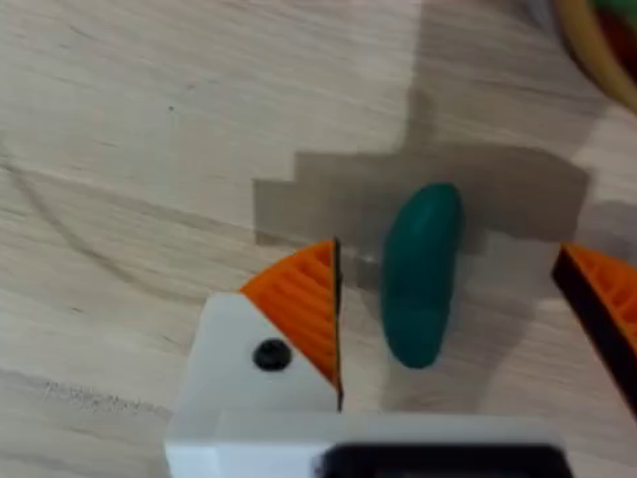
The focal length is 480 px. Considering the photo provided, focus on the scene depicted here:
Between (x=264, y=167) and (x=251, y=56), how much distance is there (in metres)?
0.046

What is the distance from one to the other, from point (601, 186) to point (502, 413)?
14.1 centimetres

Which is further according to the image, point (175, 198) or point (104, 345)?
point (104, 345)

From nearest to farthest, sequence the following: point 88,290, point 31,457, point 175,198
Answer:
point 175,198, point 88,290, point 31,457

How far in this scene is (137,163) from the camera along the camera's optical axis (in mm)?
217

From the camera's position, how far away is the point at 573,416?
0.877 feet

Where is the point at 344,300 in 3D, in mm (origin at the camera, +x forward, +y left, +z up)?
(243, -13, -31)

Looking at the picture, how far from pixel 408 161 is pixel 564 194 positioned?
6.9 centimetres

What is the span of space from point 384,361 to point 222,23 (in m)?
0.182

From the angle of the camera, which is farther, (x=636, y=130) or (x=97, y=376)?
(x=97, y=376)

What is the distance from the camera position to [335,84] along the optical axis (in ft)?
0.630

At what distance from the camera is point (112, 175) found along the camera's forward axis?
0.727ft

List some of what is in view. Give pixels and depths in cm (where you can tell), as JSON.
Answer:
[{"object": "orange bucket", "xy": [635, 73]}, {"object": "vegetable", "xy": [422, 271], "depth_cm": 19.5}]

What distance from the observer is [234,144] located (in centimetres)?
20.8

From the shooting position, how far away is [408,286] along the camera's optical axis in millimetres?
199

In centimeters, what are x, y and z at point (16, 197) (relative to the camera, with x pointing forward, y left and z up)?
(23.2, 14.2, 2.0)

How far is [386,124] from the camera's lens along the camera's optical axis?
198mm

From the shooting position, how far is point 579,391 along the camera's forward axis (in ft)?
0.847
